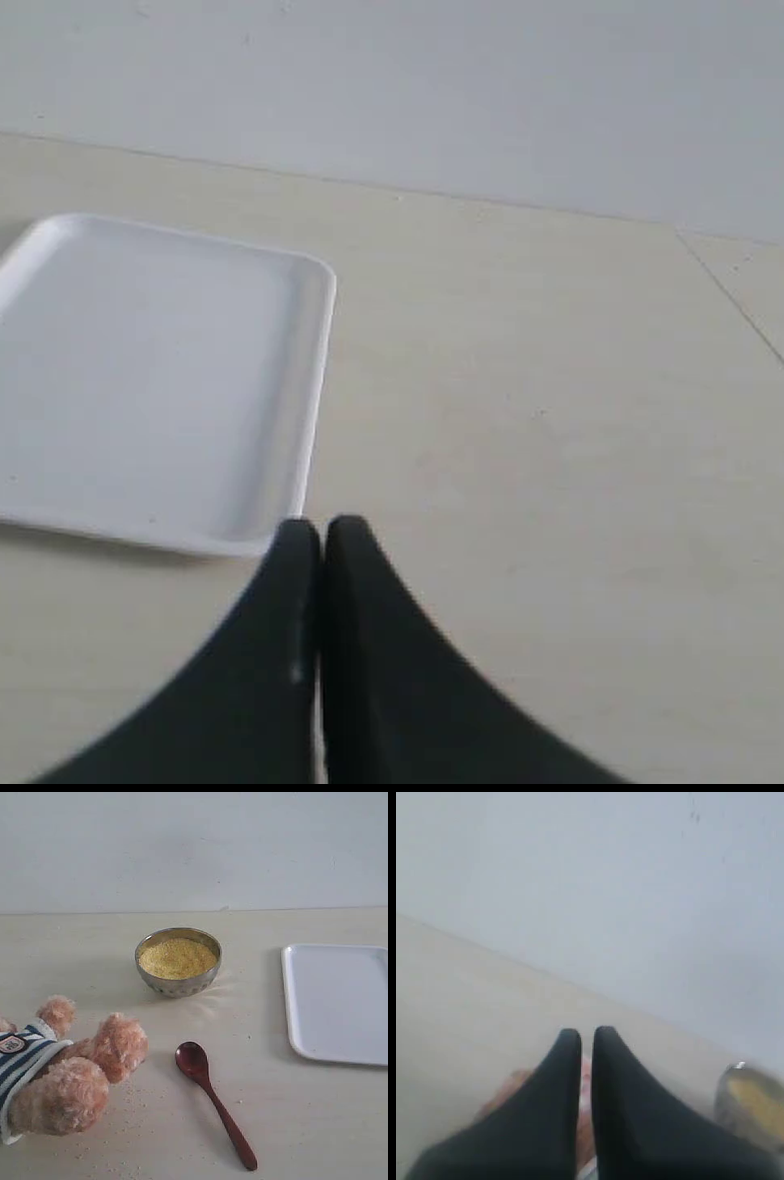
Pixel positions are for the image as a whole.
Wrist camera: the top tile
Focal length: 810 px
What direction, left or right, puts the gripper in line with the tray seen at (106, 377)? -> Left, judging by the image.
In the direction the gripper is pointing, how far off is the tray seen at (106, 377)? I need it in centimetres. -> Roughly 28.5 cm.
